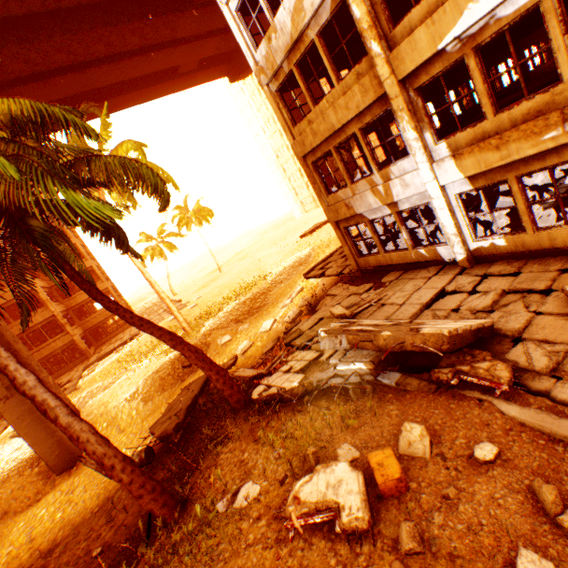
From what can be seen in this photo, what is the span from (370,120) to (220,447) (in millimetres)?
10002

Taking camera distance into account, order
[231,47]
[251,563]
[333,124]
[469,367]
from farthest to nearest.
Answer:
[231,47], [333,124], [469,367], [251,563]

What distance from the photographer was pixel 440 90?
53.3ft

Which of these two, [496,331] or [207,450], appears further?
[207,450]

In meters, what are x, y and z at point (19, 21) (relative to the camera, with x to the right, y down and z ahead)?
(-12.05, -11.96, 13.36)

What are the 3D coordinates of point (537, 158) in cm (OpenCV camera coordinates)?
(565, -280, 672)

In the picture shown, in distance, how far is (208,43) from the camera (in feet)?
67.7

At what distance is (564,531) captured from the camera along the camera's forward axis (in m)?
3.00

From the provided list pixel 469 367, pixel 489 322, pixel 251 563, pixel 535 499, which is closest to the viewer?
pixel 535 499

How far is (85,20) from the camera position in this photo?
14611 mm

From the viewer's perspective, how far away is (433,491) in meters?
3.78

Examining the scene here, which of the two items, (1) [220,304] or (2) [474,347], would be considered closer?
(2) [474,347]

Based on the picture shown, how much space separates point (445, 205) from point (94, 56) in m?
19.8

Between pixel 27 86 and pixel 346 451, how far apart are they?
2259cm

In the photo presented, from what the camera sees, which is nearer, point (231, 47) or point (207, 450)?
point (207, 450)

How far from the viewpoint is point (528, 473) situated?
3617 millimetres

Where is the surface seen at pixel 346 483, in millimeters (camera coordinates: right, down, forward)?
(849, 2733, 4126)

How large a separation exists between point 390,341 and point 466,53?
6621 mm

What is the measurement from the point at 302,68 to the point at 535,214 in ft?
33.5

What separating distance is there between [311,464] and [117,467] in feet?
12.4

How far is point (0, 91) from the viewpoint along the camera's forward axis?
15.2m

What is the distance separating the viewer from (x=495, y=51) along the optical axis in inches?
719

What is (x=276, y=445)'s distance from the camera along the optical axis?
218 inches
